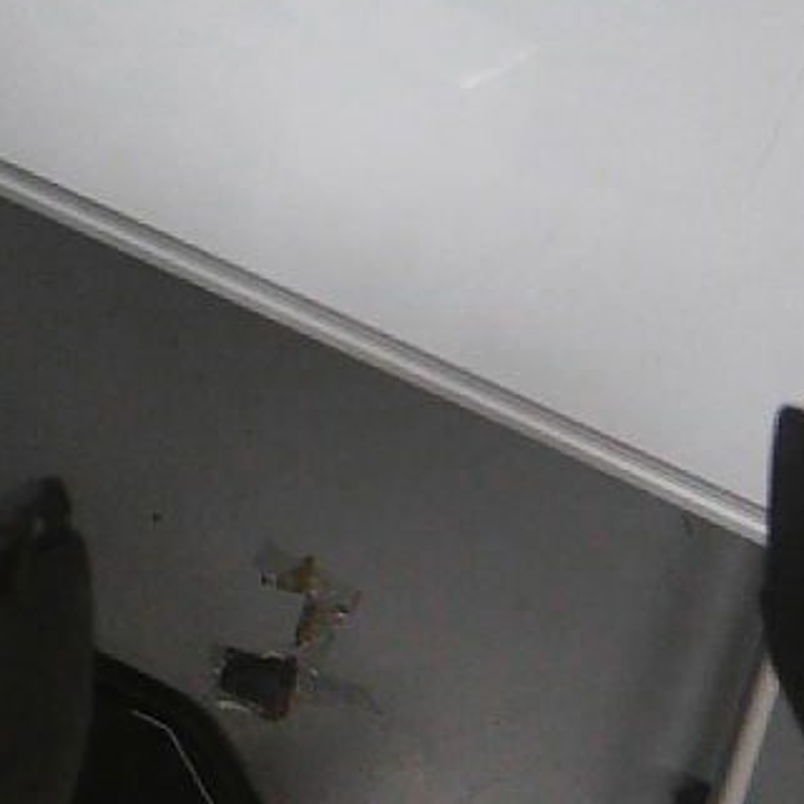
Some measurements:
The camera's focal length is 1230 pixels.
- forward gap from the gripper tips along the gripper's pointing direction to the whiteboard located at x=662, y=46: 26.7 cm
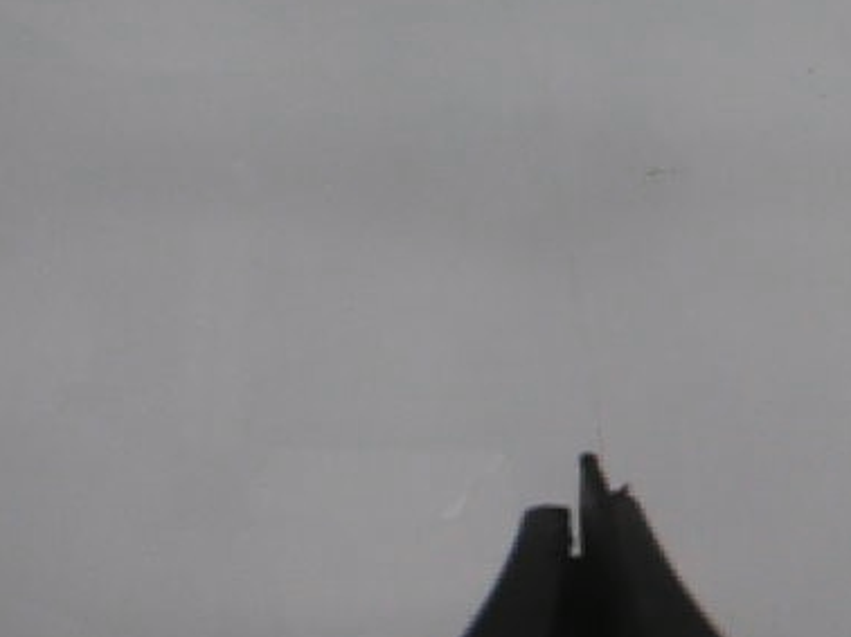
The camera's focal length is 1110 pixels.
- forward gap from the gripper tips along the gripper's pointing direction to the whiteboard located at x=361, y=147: 23.1 cm
